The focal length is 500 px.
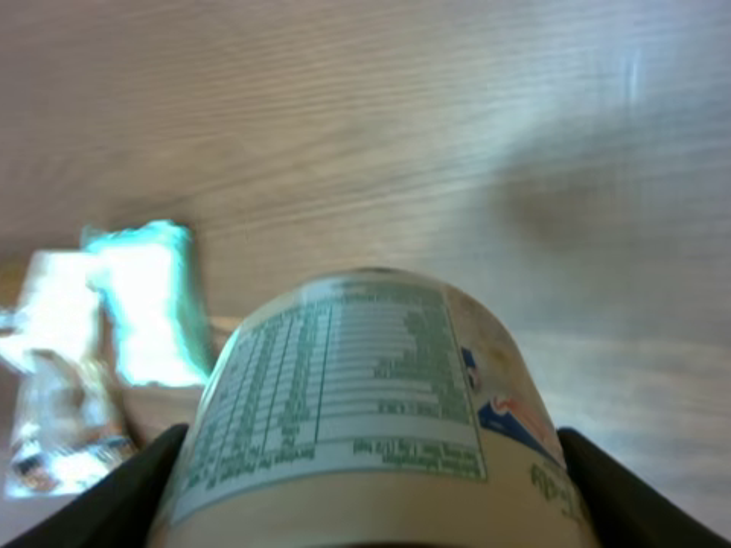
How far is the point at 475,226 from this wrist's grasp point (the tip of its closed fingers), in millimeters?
201

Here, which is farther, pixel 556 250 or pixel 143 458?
pixel 556 250

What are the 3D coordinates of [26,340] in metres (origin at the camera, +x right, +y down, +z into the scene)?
(-0.260, 0.051, 0.387)

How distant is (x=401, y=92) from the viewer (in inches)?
10.85

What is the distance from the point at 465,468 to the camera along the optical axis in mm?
63

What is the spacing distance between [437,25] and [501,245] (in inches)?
4.86

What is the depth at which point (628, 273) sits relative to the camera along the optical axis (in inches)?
9.86

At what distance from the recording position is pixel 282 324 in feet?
0.287

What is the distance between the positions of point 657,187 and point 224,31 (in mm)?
267

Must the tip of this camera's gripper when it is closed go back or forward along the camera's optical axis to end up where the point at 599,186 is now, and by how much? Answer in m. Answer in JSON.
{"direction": "forward", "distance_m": 0.151}

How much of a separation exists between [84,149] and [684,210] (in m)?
0.403

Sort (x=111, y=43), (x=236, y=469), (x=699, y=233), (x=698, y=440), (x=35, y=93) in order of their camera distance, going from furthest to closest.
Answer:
(x=35, y=93), (x=111, y=43), (x=698, y=440), (x=699, y=233), (x=236, y=469)

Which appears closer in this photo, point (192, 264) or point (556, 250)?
point (556, 250)

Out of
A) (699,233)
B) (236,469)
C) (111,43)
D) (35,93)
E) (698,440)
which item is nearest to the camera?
(236,469)

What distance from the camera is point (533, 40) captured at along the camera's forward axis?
0.796 ft

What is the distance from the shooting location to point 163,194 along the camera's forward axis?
0.361m

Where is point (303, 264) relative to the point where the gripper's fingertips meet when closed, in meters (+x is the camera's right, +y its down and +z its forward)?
(-0.044, -0.041, 0.233)

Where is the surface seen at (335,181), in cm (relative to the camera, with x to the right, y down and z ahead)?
(-1.8, -5.7, 30.5)

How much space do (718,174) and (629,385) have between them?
0.385 feet

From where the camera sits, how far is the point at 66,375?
40.5cm

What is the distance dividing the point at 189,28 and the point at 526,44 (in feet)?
0.698

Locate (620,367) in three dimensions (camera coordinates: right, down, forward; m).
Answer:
(0.139, 0.051, 0.263)

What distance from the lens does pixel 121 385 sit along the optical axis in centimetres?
43.1

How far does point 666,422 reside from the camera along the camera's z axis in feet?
0.851

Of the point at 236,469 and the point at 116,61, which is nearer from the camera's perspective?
the point at 236,469

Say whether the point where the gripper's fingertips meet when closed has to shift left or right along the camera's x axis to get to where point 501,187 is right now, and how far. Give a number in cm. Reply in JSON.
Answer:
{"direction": "right", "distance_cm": 7.1}

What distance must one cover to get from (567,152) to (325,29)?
0.154 metres
